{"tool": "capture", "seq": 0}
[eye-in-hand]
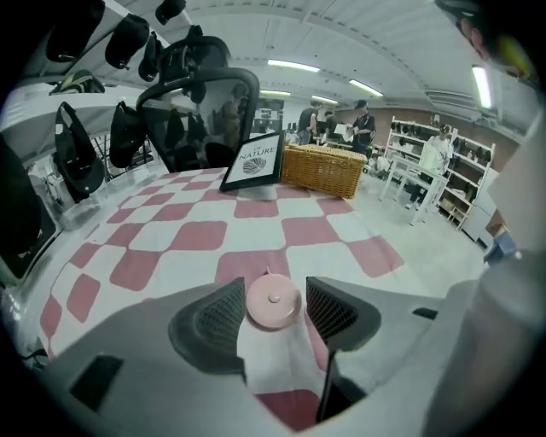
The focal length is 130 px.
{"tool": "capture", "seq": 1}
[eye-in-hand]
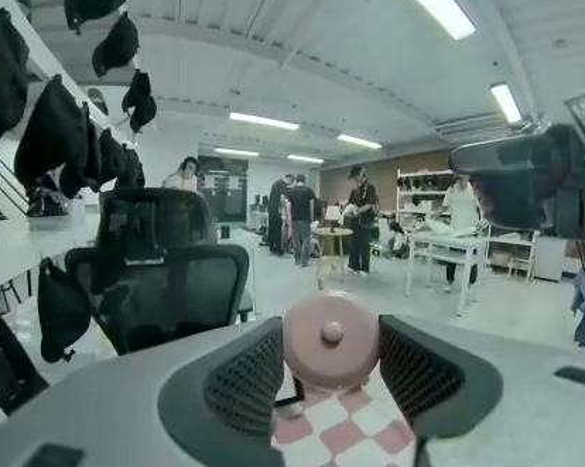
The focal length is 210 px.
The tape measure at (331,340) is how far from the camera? Measured from the camera, the tape measure at (331,340) is 10.1 cm away.
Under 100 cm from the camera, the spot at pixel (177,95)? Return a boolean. false
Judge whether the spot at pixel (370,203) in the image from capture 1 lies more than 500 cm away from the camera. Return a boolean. false
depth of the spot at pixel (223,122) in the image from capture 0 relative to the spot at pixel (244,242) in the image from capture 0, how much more Compared with the spot at pixel (244,242) in the image from capture 0, the spot at pixel (223,122) in the image from capture 0 is farther from the lens by 22.7 cm.
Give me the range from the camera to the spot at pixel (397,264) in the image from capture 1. From the lens, the spot at pixel (397,264) in the image from capture 1 is about 355.4 cm away.
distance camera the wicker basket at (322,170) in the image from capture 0 The wicker basket at (322,170) in the image from capture 0 has a depth from the camera of 28.6 cm.
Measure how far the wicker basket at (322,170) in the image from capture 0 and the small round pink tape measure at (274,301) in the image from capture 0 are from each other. A straight line from the wicker basket at (322,170) in the image from capture 0 to the small round pink tape measure at (274,301) in the image from capture 0 would be 28.5 cm long.
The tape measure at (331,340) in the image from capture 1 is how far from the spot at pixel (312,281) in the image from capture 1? As the crow flies, the spot at pixel (312,281) in the image from capture 1 to the tape measure at (331,340) in the image from capture 1 is 296.5 cm.
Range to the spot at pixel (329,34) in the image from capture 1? The spot at pixel (329,34) in the image from capture 1 has a depth from the camera of 163.0 cm.
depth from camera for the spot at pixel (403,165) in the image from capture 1 The camera sees the spot at pixel (403,165) in the image from capture 1 at a depth of 443.1 cm.
